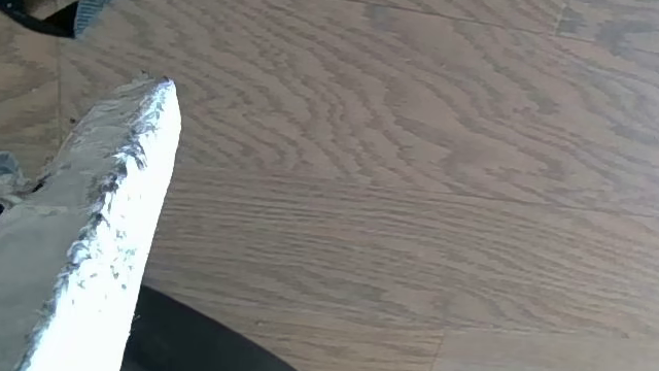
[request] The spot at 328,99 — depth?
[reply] Roughly 42.6 centimeters from the viewpoint.
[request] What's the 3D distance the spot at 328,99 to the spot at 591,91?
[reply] The distance is about 17.6 centimeters.
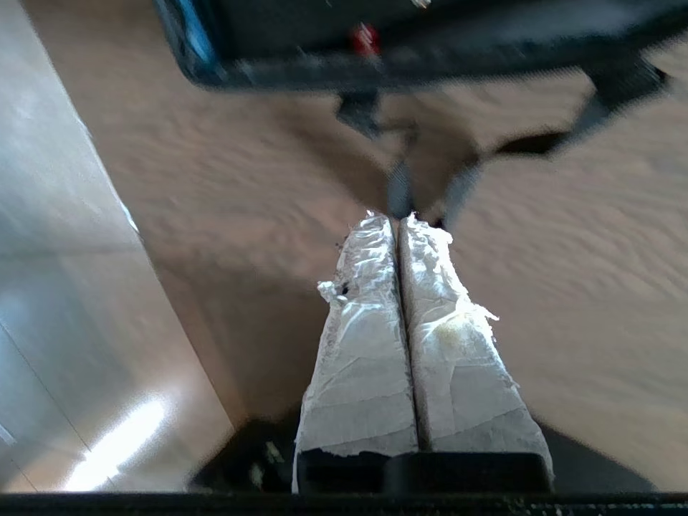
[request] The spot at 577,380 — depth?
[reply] Roughly 46.6 centimeters from the viewpoint.
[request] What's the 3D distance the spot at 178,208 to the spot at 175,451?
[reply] The distance is about 64.4 centimeters.
